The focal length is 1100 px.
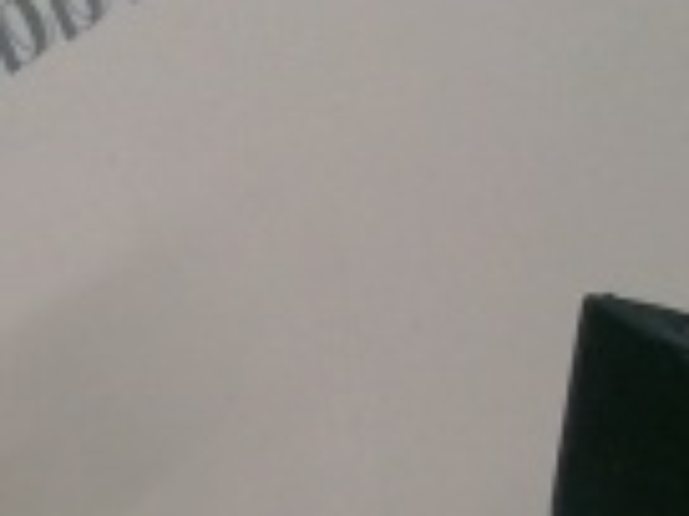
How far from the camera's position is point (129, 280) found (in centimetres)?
16.6

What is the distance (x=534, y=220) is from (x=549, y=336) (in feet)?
0.080

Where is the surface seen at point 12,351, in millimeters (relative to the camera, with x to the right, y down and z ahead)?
(-47, 13, 150)

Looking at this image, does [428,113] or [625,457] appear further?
[428,113]

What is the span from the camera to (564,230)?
0.217 m

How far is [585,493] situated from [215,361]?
7.3 centimetres

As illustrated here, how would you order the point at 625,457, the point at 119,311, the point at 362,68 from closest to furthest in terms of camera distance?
the point at 625,457, the point at 119,311, the point at 362,68

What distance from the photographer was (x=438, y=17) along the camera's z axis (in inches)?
9.06

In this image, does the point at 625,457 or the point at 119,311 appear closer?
the point at 625,457

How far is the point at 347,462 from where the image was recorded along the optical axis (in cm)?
16.8

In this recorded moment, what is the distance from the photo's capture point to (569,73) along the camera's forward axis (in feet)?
0.791

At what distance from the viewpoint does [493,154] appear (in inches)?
8.60

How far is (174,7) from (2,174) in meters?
0.052

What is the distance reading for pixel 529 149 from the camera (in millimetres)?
223

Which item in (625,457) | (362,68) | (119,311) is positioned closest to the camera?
(625,457)

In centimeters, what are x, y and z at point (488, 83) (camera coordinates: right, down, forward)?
(2.6, -3.3, 22.7)

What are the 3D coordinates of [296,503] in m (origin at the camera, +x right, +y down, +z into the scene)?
(-0.007, 0.036, 0.160)

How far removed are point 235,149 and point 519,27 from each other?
0.079 m

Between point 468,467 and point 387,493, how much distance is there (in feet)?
0.053

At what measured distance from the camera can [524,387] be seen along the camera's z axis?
0.192 m

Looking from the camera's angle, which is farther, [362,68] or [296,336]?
[362,68]

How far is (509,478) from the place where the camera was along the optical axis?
18.1 centimetres

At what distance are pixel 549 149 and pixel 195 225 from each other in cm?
8.0
